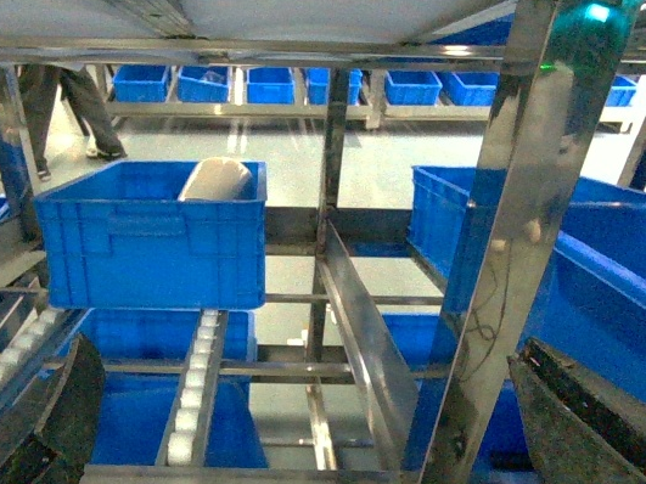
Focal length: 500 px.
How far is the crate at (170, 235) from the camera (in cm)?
68.4
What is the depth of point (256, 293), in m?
0.71
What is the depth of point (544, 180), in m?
0.25
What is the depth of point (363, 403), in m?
0.61
